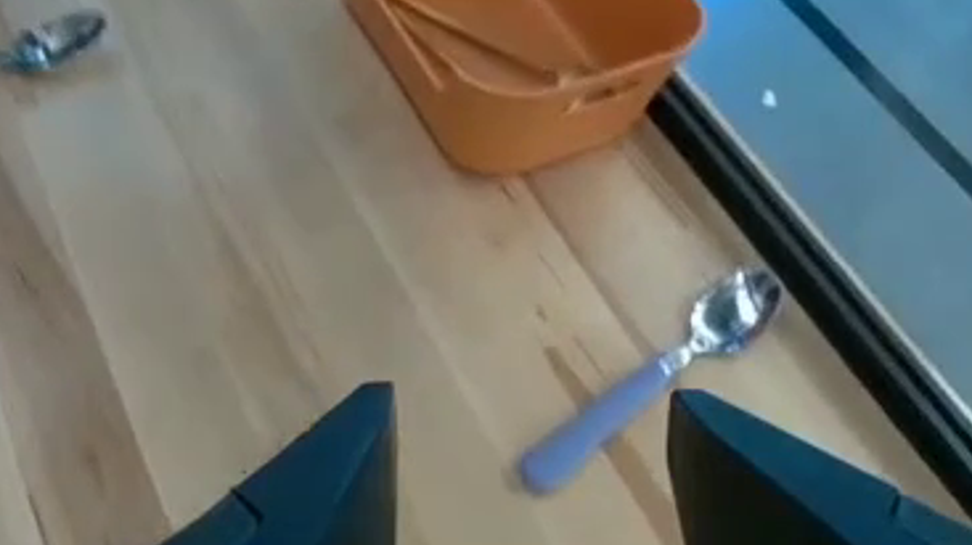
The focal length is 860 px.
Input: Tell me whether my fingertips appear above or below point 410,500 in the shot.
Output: above
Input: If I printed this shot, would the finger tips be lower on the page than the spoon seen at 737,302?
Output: yes
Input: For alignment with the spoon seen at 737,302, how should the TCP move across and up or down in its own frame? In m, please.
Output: right: 0.12 m; down: 0.11 m
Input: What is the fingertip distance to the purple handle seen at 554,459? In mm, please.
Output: ~274 mm
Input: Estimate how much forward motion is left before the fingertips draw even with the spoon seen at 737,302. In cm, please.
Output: ~30 cm
